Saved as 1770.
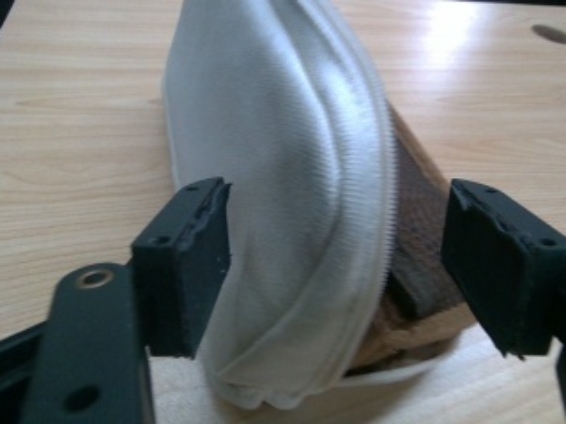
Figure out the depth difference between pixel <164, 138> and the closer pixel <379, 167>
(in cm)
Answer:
16.0
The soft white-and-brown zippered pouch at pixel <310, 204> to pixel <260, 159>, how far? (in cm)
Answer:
2.8
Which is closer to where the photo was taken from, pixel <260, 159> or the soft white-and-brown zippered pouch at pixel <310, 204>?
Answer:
soft white-and-brown zippered pouch at pixel <310, 204>
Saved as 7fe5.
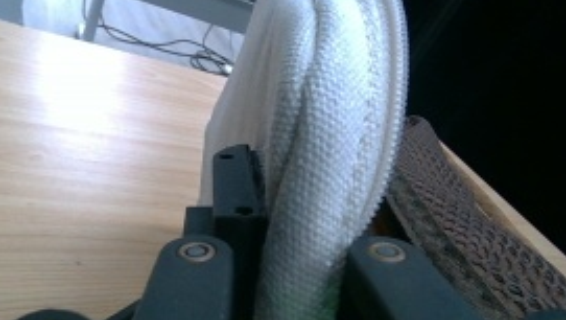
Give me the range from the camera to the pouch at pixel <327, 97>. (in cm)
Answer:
8.7
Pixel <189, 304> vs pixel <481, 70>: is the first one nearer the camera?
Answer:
yes
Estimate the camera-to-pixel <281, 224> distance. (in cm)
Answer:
8.6
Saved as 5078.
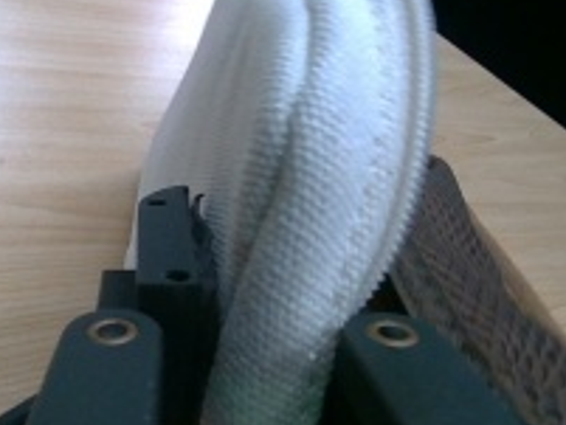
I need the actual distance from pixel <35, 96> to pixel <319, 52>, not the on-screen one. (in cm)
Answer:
23.0
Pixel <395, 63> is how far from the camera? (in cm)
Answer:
9.4
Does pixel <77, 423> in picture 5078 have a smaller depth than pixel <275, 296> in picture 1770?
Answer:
yes
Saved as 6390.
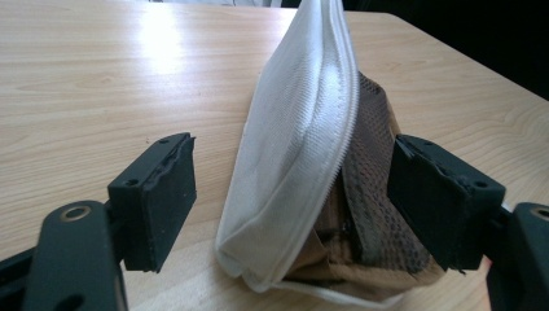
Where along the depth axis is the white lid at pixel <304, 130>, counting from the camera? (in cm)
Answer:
9.7
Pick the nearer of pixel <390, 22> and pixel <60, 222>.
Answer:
pixel <60, 222>
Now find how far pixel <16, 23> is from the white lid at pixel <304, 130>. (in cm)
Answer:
36.5
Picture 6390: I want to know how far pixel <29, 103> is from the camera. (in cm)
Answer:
21.7
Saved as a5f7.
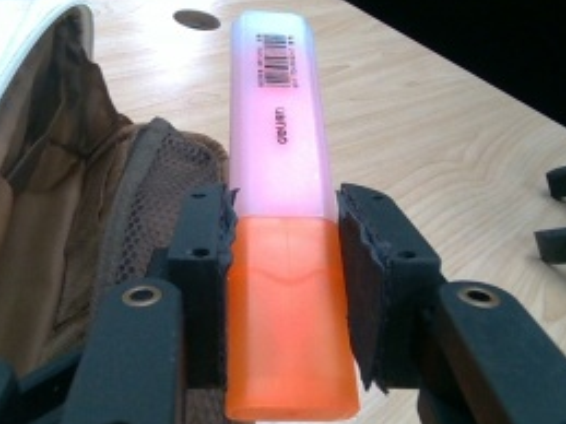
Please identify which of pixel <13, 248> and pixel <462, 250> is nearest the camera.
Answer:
pixel <13, 248>
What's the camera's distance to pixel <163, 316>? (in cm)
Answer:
6.9
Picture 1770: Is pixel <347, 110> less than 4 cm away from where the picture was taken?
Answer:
no
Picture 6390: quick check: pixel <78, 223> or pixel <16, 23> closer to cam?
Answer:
pixel <78, 223>
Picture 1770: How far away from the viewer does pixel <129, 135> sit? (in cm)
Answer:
23.9
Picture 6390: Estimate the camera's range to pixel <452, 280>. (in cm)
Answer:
18.6
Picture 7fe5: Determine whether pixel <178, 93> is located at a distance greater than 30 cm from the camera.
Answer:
yes
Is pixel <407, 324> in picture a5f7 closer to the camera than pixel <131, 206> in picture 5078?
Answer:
yes
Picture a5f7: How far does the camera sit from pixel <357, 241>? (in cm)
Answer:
9.3
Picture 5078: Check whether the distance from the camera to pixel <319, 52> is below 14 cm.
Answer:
yes
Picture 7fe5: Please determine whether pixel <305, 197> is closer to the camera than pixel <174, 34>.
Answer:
yes
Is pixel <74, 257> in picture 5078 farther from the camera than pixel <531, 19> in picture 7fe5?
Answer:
no
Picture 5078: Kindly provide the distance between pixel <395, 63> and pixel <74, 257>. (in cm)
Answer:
15.6
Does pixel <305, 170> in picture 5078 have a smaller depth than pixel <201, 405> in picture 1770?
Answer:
yes
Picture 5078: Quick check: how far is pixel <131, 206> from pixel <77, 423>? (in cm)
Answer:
20.0
